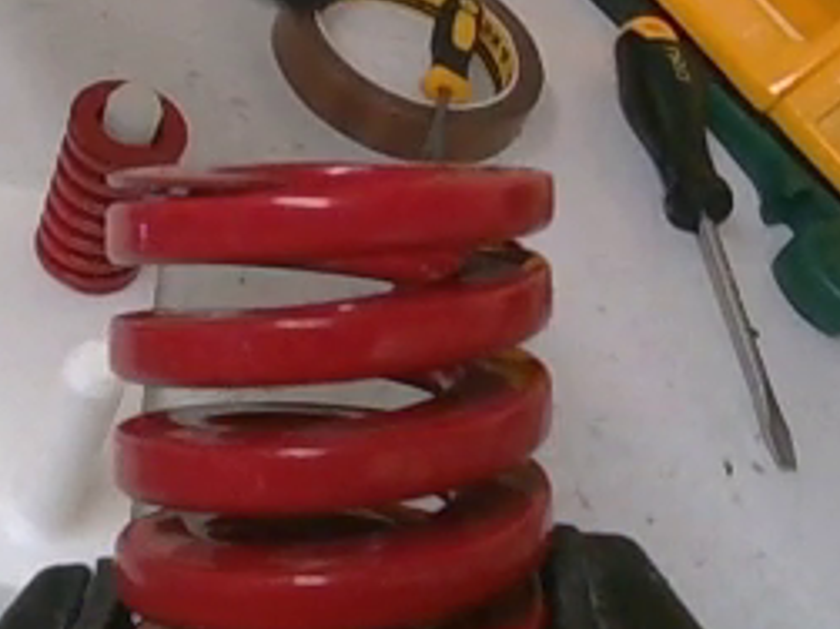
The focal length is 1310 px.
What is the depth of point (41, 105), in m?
0.400
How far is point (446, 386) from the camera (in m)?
0.089
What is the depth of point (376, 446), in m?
0.083
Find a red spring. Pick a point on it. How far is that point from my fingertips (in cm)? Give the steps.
Where the fingertips would meet: at (313, 614), depth ~ 9.6 cm
Red spring: at (329, 580), depth ~ 7.9 cm
Ahead = object depth - fingertip depth = 7.9 - 9.6 = -1.7 cm
Right of the fingertips ~ 0.1 cm
Down from the fingertips ~ -0.8 cm
Distance = sqrt(ahead**2 + right**2 + down**2) = sqrt((-1.7)**2 + 0.1**2 + (-0.8)**2) = 1.9 cm
